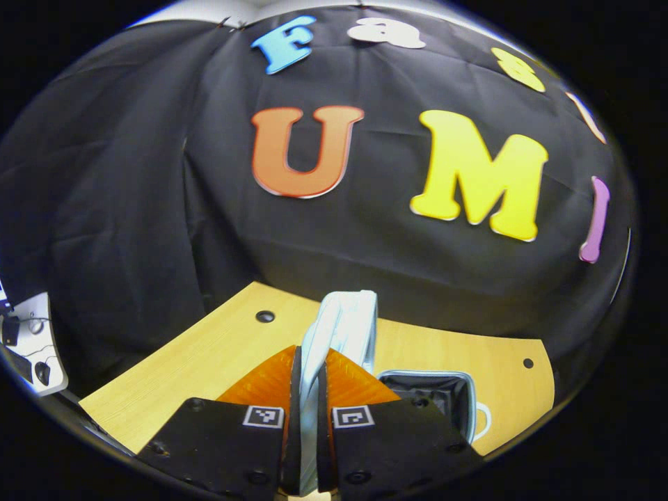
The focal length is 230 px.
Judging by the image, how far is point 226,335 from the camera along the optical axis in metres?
0.44

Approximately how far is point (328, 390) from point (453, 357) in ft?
1.79

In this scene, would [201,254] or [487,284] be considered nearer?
[487,284]

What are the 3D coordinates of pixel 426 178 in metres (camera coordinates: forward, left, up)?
(0.435, -0.208, 0.179)

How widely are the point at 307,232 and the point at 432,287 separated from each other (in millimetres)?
356

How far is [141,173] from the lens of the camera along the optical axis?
424mm

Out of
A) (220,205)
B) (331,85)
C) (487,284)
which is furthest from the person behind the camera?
(220,205)

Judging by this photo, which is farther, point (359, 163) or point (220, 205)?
point (220, 205)

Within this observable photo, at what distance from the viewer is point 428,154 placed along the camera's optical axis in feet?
1.36

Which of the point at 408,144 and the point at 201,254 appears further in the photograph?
the point at 201,254

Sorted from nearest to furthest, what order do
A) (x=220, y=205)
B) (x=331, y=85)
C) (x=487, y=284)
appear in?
(x=331, y=85)
(x=487, y=284)
(x=220, y=205)

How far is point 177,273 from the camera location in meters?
0.59

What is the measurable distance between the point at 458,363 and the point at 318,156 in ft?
2.25

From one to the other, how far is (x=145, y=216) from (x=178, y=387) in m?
0.54

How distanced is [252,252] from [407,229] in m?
0.43

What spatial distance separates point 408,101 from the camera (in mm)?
379

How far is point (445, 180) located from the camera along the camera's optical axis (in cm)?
42.4

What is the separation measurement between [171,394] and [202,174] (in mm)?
665

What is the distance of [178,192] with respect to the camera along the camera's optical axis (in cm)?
54.4

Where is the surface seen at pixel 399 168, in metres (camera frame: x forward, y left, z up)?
(0.444, -0.149, 0.206)

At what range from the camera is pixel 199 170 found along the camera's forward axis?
1.805ft

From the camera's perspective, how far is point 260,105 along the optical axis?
0.46 m

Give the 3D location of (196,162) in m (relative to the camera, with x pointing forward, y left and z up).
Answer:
(0.542, 0.423, 0.319)
